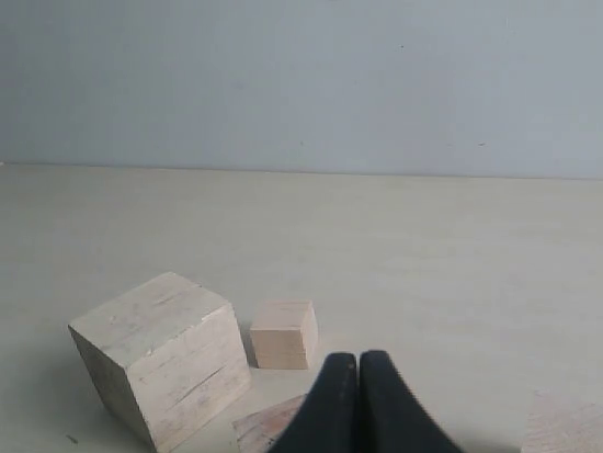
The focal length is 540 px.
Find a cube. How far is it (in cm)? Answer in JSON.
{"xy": [161, 348], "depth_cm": 34.0}
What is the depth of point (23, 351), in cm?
47.3
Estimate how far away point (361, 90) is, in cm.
69.2
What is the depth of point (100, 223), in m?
0.697
